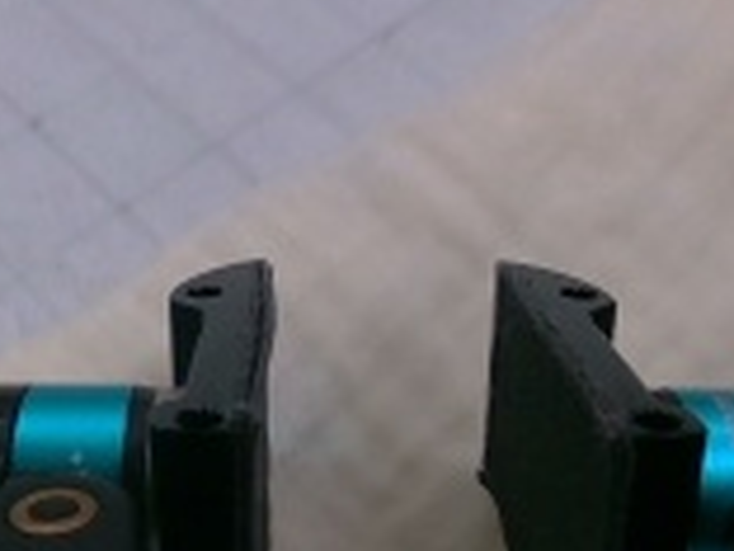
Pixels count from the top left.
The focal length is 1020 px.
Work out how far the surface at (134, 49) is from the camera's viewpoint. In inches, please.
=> approx. 7.0 inches
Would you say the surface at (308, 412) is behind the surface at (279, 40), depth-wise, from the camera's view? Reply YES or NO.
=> NO
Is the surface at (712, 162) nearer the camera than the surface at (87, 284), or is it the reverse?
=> the surface at (87, 284)
